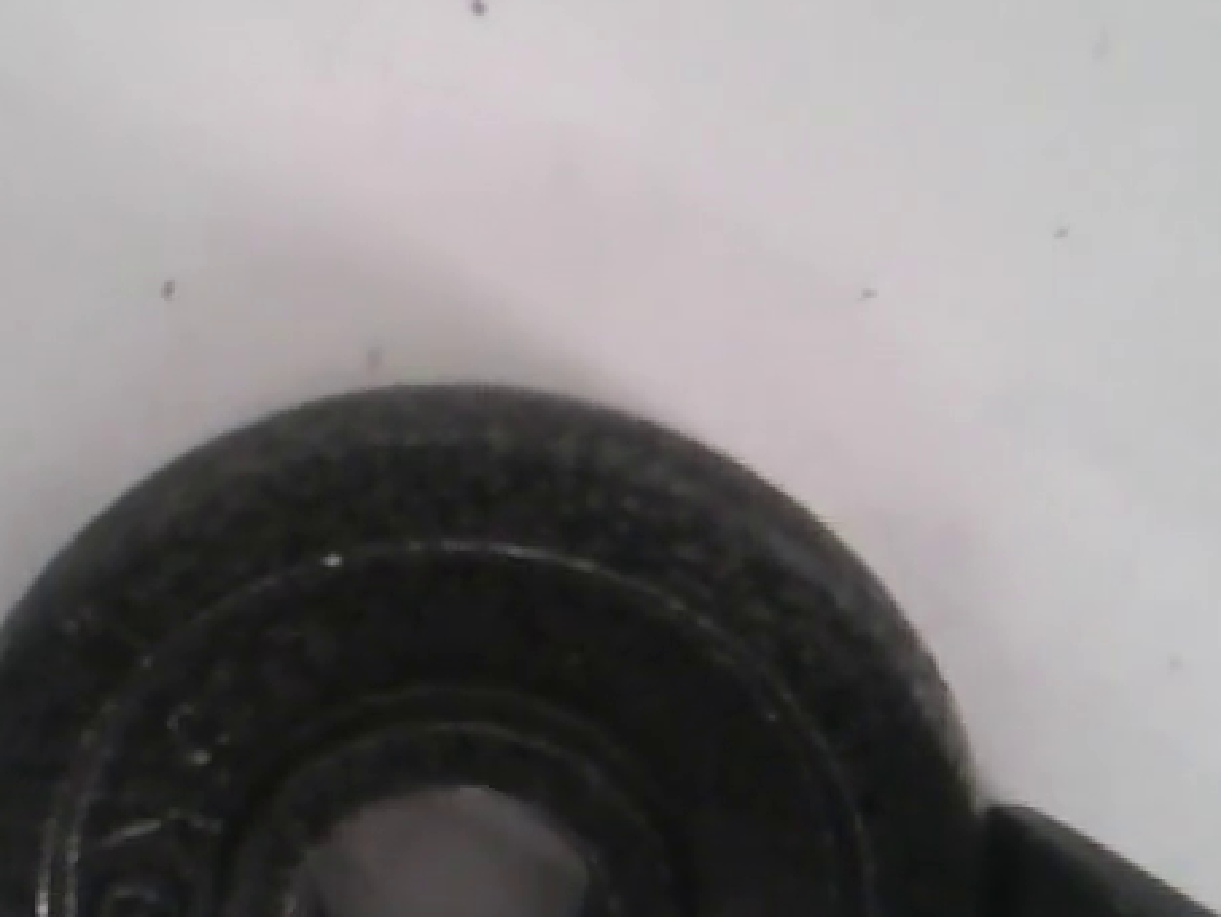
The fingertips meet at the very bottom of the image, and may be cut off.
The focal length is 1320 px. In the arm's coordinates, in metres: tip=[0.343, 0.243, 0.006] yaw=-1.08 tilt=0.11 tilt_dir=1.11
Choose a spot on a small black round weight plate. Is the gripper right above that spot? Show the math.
Small black round weight plate: pixel (377, 598)
Where the gripper would land: (413, 885)
Offset right in the picture ≈ -0.003 m
Offset up in the picture ≈ 0.030 m
Picture right, in the arm's axes = (cos(yaw), sin(yaw)) = (cos(-1.08), sin(-1.08)) = (0.471, -0.882)
Picture up, in the arm's axes = (-sin(yaw), cos(yaw)) = (0.882, 0.471)
Move = offset right · picture right + offset up · picture up = -0.003 · (0.471, -0.882) + 0.030 · (0.882, 0.471) = (0.025, 0.017) m
Goal = tip + move = (0.343, 0.243) + (0.025, 0.017) = (0.368, 0.260) m
Length of the move = √(0.025² + 0.017²) = 0.030 m
Lined up (within 0.02 m)? 0.030 ≥ 0.02, so no
